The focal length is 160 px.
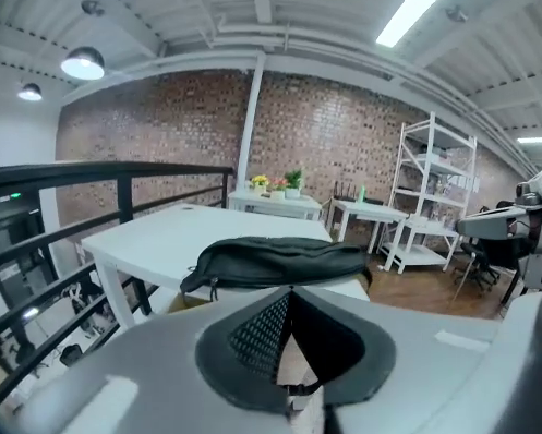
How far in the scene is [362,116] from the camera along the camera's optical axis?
179.5cm

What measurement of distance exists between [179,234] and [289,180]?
109.5 centimetres

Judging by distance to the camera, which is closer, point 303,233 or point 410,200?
point 303,233

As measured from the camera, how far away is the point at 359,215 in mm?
1617

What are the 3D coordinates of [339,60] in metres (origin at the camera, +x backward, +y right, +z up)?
(-1.548, 0.873, 2.117)

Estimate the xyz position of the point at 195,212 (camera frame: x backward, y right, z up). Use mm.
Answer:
(-811, -384, 23)

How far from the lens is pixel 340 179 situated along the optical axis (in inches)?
81.01

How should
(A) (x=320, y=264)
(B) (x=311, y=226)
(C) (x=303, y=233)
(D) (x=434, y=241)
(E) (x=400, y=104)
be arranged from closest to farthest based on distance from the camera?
(A) (x=320, y=264)
(C) (x=303, y=233)
(B) (x=311, y=226)
(E) (x=400, y=104)
(D) (x=434, y=241)

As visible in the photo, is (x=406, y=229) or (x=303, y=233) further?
(x=406, y=229)

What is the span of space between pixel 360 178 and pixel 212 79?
2538 millimetres

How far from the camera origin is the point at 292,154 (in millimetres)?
2043

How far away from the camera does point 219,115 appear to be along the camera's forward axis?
1.99 metres

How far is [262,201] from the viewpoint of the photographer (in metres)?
1.38

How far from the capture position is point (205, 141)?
2.10 metres

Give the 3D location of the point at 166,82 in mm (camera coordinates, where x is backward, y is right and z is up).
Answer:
(-1889, -1688, 2040)

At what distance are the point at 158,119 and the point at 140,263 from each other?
8.977 feet

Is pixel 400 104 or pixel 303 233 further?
pixel 400 104

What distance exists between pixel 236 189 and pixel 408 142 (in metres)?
2.57

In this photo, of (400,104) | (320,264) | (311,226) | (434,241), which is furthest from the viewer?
(434,241)

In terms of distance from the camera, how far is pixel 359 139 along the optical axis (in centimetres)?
188.6

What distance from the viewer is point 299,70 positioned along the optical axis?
1.71 metres

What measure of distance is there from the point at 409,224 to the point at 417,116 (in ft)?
5.61

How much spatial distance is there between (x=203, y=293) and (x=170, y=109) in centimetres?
279.8
